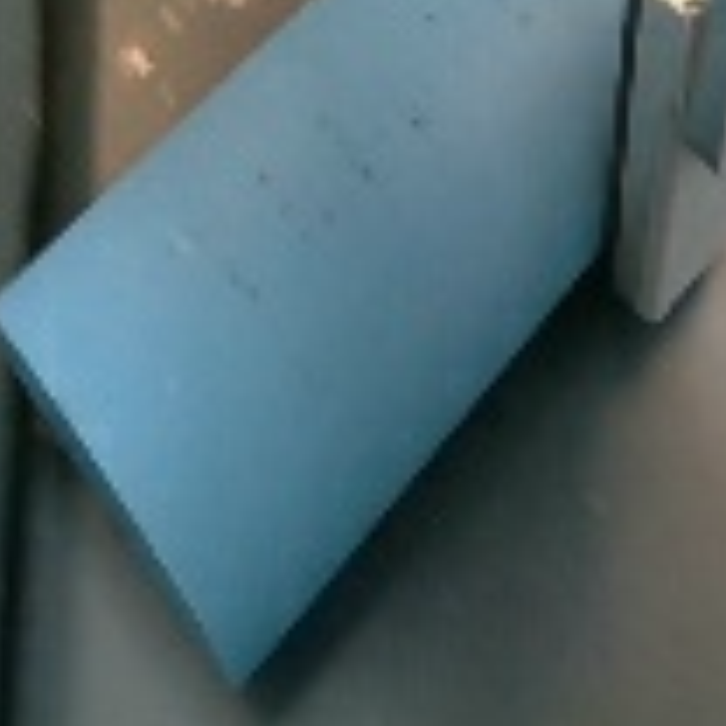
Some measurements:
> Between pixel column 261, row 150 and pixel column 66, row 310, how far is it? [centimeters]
2.6 centimeters
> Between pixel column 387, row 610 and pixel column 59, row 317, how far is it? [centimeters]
4.5 centimeters
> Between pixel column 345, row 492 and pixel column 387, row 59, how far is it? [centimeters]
4.0 centimeters
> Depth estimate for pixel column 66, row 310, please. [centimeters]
12.5 centimeters
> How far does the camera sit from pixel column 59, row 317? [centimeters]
12.5 centimeters
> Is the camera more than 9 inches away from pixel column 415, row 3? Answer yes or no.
no
